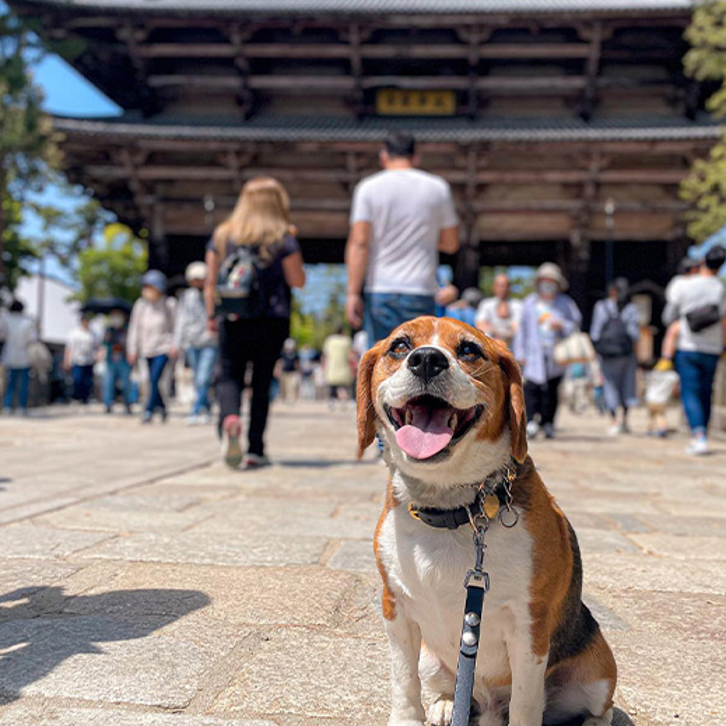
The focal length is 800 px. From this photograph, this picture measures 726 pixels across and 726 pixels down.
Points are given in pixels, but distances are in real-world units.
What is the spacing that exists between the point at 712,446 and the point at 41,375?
11539 millimetres

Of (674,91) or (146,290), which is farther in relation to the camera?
(674,91)

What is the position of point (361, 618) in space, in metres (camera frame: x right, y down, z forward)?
(0.00, 0.70, 2.22)

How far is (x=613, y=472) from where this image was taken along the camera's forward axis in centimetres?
557

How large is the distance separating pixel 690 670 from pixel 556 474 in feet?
11.3

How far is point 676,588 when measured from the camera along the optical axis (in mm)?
2548

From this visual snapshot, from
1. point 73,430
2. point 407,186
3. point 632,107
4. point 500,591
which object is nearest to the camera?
point 500,591

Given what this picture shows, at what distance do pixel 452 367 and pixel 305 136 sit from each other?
14428 mm

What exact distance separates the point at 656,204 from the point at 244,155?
8254 millimetres

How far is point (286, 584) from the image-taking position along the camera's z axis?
2.51 meters

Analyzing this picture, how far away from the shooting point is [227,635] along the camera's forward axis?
6.72ft

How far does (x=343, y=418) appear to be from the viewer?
12.4 metres

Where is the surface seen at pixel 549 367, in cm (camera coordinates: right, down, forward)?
(176, 4, 752)

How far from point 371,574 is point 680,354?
4821 mm

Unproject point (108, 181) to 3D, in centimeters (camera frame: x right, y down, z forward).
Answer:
(-521, -373, 1645)

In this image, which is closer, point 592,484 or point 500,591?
point 500,591

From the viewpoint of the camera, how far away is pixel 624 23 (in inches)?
594

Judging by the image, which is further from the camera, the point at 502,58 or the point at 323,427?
the point at 502,58

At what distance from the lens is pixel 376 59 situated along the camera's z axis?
53.3 ft

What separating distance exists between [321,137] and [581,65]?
227 inches

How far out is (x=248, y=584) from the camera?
2506 millimetres

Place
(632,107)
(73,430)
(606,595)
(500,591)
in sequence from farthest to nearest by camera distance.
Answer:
(632,107) > (73,430) > (606,595) > (500,591)

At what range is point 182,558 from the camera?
2796 mm
